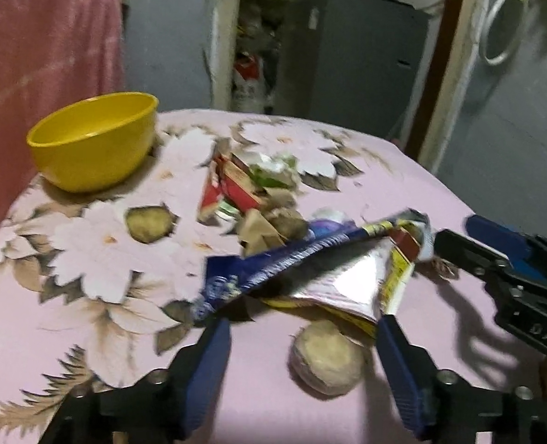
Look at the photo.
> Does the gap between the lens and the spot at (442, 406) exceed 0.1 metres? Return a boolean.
False
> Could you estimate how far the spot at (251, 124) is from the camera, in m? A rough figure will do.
0.29 metres, roughly.
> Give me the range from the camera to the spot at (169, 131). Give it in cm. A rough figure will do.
That's 29 centimetres.
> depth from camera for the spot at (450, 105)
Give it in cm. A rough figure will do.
The depth is 74 centimetres.
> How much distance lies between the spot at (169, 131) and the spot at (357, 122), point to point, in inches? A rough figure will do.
Close to 40 inches.
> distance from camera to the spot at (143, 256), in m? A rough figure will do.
0.17 metres.
